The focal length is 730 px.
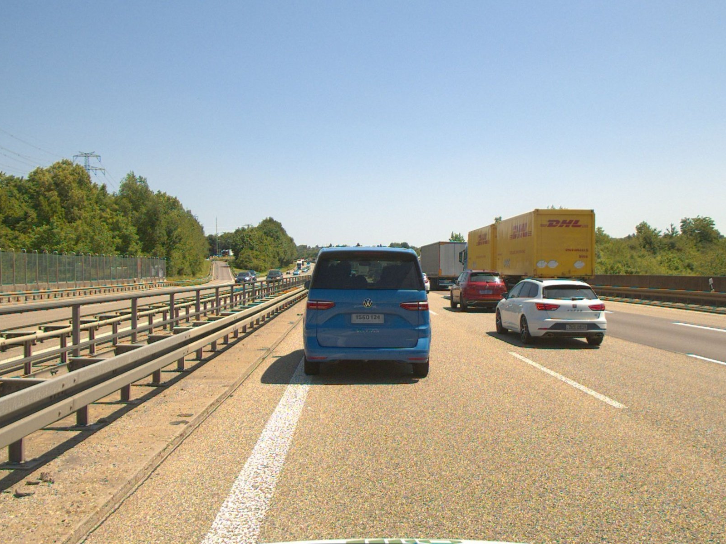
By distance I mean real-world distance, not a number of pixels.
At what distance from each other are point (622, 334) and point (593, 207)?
1263 centimetres

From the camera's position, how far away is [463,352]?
1414 centimetres

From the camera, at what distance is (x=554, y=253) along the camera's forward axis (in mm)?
30299

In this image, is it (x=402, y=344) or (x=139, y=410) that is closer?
(x=139, y=410)

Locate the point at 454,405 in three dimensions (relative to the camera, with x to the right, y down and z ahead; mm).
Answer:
(1073, 1487, 8586)

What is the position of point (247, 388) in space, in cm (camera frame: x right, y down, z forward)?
(-153, 147, 969)

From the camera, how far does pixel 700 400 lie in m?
9.17

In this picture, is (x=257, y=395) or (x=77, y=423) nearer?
(x=77, y=423)

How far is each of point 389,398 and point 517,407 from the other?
1574mm

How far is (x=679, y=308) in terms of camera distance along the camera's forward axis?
3200 centimetres

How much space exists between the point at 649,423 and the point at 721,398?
228cm

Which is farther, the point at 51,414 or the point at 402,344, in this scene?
the point at 402,344

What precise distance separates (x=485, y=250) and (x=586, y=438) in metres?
34.2

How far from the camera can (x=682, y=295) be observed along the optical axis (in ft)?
120

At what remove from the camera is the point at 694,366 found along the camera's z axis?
12.5 meters

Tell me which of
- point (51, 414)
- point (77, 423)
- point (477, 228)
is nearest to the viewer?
point (51, 414)

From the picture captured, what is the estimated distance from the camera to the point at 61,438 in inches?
246

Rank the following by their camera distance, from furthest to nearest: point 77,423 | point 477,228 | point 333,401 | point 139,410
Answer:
1. point 477,228
2. point 333,401
3. point 139,410
4. point 77,423

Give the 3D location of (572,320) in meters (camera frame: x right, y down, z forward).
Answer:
(4.42, 0.97, 15.48)

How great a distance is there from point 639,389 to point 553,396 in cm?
150

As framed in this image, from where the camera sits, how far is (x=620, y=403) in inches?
347

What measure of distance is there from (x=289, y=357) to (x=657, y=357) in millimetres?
6878

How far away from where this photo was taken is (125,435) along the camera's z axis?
6368 mm
